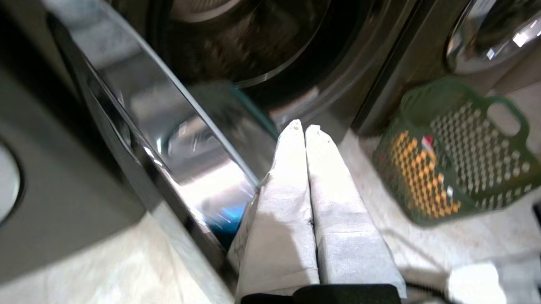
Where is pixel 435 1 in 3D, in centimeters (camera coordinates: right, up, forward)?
(34.5, 31.5, 61.4)

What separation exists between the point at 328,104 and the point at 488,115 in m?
0.465

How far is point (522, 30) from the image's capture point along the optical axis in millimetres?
866

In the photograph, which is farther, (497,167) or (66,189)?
(497,167)

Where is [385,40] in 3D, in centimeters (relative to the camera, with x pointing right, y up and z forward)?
(26.2, 25.5, 67.5)

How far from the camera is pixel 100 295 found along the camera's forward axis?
792mm

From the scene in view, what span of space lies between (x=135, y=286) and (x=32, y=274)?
0.263 meters

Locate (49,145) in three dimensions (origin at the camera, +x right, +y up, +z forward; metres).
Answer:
(-0.354, 0.011, 0.480)

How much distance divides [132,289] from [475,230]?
1036 millimetres

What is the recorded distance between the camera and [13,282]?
76.9 cm

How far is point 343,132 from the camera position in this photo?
100.2 centimetres

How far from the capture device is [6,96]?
15.24 inches

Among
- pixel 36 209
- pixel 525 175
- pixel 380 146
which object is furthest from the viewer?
pixel 380 146

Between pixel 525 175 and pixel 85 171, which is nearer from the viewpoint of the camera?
pixel 85 171

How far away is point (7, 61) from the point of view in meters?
0.369

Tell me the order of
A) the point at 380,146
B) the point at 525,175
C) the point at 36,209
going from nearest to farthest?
the point at 36,209, the point at 525,175, the point at 380,146

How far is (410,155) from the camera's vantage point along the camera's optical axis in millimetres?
826

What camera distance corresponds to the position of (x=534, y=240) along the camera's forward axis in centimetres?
91.7

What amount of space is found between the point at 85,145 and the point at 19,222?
0.209 m

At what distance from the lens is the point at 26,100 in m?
0.409

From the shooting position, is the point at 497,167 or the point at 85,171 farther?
the point at 497,167

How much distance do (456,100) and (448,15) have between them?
323mm

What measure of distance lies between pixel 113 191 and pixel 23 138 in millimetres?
274
